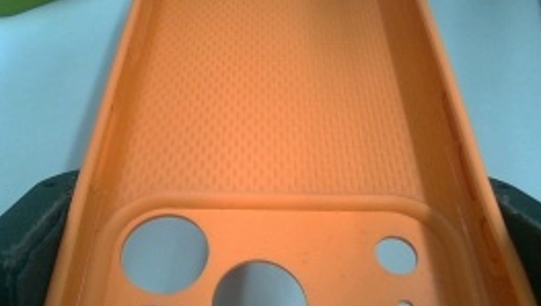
Estimate the camera's range to the point at column 264, row 204.
Approximately 3.2 inches
Checking: how far is the point at column 48, row 224 from the point at column 465, row 280?
Approximately 2.7 inches
How far does the point at column 430, row 216 lie from the point of view of this shot?
Approximately 3.2 inches
Does the point at column 21, row 163 or the point at column 48, row 224 sit farther from the camera?
The point at column 21, row 163
Estimate depth: the point at column 428, row 157.
Approximately 3.6 inches
Work out how far the point at column 286, row 124 is from the camera's viewpoint.
Approximately 3.8 inches
depth of the point at column 465, row 280
Approximately 2.9 inches
What is the true 3D distance from the point at column 264, row 204 to the point at column 21, row 163?
Approximately 4.9 inches
